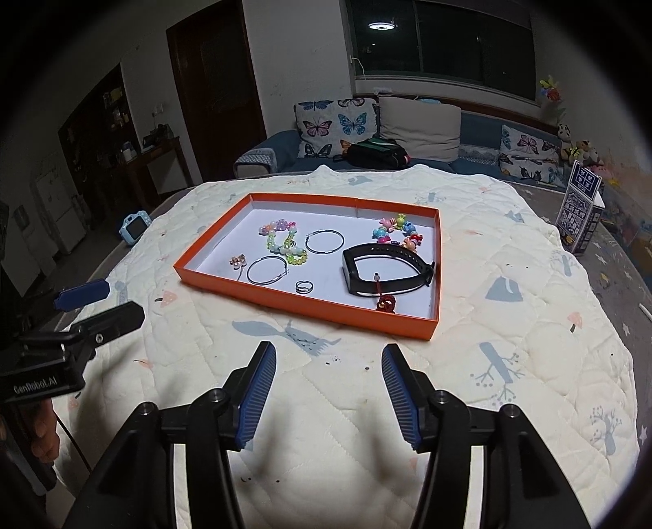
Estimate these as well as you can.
The depth of the orange tray @ [302, 307] is 225 millimeters.
Measured point to point, the orange tray @ [302, 307] and pixel [306, 94] are 2079 millimeters apart.
The red charm @ [386, 303] lies at roughly 221 millimeters from the camera.
Measured from the camera, the black wristband @ [387, 271] is 267 millimeters away.
The camera is separated from pixel [384, 419] by 157 millimeters.
Measured from the camera, the farther of pixel [306, 94] and the pearl charm @ [238, 261] is pixel [306, 94].
